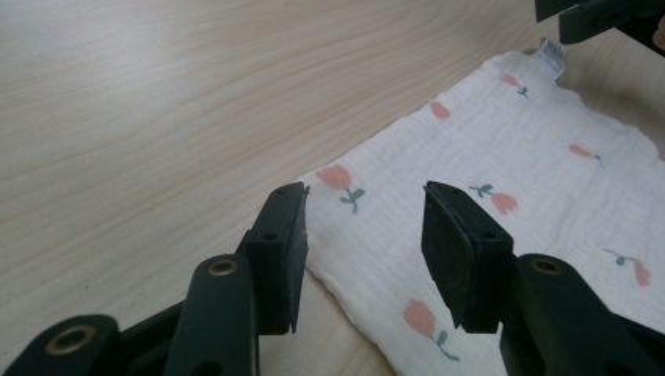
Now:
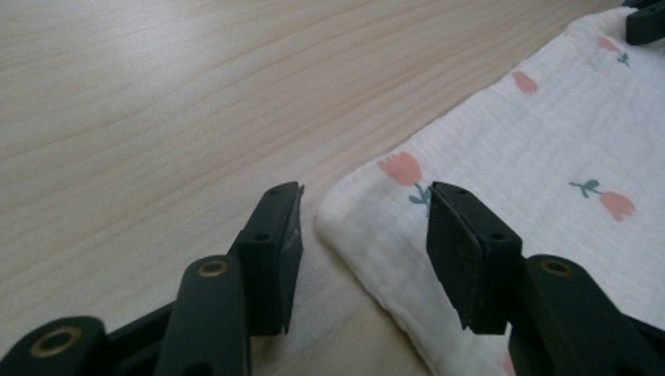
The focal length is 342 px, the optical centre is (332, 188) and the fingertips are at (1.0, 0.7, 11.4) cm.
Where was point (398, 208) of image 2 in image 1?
[331, 206]
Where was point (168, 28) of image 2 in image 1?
[153, 71]
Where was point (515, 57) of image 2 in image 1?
[435, 91]
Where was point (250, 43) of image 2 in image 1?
[219, 81]
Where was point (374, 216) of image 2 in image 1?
[311, 212]
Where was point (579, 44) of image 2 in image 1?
[486, 80]
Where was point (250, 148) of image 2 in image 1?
[218, 163]
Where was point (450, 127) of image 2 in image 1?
[376, 146]
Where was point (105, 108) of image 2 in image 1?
[104, 134]
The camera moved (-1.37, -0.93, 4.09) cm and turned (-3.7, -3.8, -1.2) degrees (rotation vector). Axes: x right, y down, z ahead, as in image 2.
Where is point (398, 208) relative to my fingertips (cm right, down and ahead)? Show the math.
Match in image 1: (331, 206)
Lens distortion: small
Corrected for the turn = (331, 206) rotated by (3.7, 3.8, 1.2) degrees = (354, 184)
Disparity in x = 354 - 398 = -44 px
Pixels from centre = 354 - 332 = 22 px
Depth = (focal length * move right - pixels from centre * move ahead) / disparity = (342 * (-1.37) - 22 * 4.09) / (-44) = (-468.54 - 89.98) / (-44) = -558.52 / (-44) = 12.7 cm
Right of the camera = (x - centre x) * depth / focal length = (398 - 332) * 12.7 / 342 = 2.5 cm
Down from the camera = (y - centre y) * depth / focal length = (208 - 188) * 12.7 / 342 = 0.7 cm
From the fingertips = (right, down, depth) - fingertips = (2.5, 0.7, 12.7) - (1.0, 0.7, 11.4) = (1.5, 0.0, 1.3) cm
Between the fingers? maybe
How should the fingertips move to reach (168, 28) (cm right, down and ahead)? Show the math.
Match in image 1: (153, 71)
Lens distortion: small
Corrected for the turn = (153, 71) rotated by (3.7, 3.8, 1.2) degrees = (180, 46)
Disparity in y = 46 - 28 = 18 px
Pixels from centre = 46 - 188 = -142 px
Depth = (focal length * move down - pixels from centre * move ahead) / disparity = (342 * (-0.93) - (-142) * 4.09) / 18 = (-318.06 - (-580.78)) / 18 = 262.72 / 18 = 14.6 cm
Right of the camera = (x - centre x) * depth / focal length = (168 - 332) * 14.6 / 342 = -7.0 cm
Down from the camera = (y - centre y) * depth / focal length = (28 - 188) * 14.6 / 342 = -6.8 cm
From the fingertips = (right, down, depth) - fingertips = (-7.0, -6.8, 14.6) - (1.0, 0.7, 11.4) = (-8.0, -7.5, 3.2) cm
Between the fingers? no
